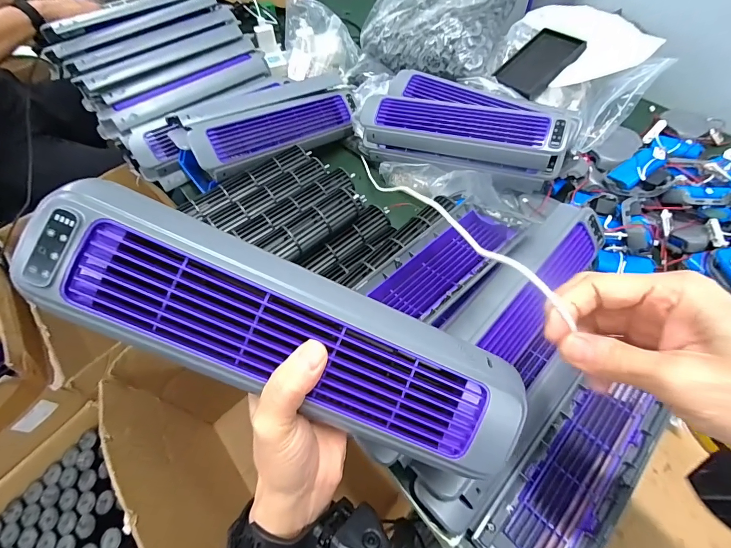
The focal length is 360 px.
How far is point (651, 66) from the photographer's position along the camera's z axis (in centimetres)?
52.5

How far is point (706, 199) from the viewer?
1.541 ft

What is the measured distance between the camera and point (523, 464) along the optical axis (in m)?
0.358

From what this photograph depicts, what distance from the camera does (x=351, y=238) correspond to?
17.70 inches

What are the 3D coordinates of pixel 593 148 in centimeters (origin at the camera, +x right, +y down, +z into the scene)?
(35.3, -19.5, 55.3)

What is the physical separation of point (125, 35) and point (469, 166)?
60.3cm

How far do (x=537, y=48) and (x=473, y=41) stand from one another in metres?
0.124

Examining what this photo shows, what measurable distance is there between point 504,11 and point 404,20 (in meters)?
0.186

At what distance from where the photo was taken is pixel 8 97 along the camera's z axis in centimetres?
85.6

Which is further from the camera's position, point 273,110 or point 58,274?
point 273,110

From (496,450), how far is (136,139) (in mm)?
631

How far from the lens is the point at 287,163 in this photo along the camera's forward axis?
52.4cm

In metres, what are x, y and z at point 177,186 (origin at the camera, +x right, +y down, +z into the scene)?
(-0.318, -0.149, 0.600)

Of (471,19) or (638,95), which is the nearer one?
(638,95)

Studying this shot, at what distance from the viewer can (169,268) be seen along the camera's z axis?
202mm

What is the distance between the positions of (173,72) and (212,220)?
0.331 meters

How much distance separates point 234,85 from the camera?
0.628 m

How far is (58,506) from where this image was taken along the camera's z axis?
0.762m

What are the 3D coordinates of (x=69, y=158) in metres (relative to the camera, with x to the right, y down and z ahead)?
(-0.839, -0.328, 1.000)

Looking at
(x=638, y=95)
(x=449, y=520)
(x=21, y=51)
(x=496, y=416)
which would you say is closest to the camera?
(x=496, y=416)

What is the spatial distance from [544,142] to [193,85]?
0.569m

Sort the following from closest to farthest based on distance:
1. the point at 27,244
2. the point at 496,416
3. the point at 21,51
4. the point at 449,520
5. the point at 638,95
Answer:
the point at 27,244 → the point at 496,416 → the point at 449,520 → the point at 638,95 → the point at 21,51

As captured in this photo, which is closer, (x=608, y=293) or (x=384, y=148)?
(x=608, y=293)
